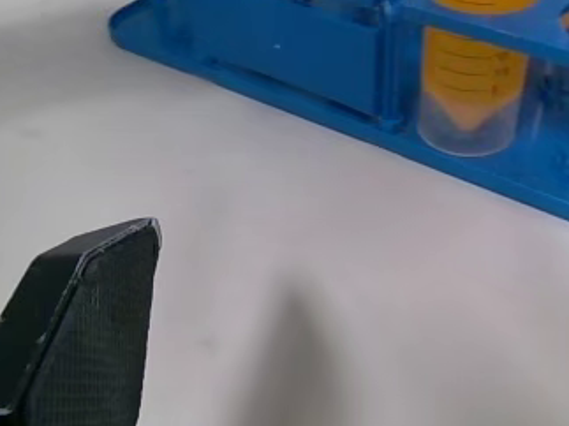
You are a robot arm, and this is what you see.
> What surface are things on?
They are on a plain, whitish, smooth surface.
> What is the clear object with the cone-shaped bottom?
It is a plastic tube with orange-yellow contents or coloring and dark markings.
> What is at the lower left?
It is a black gripper finger with a textured surface.
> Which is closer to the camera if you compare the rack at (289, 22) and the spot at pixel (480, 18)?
The nearer one is the spot at pixel (480, 18).
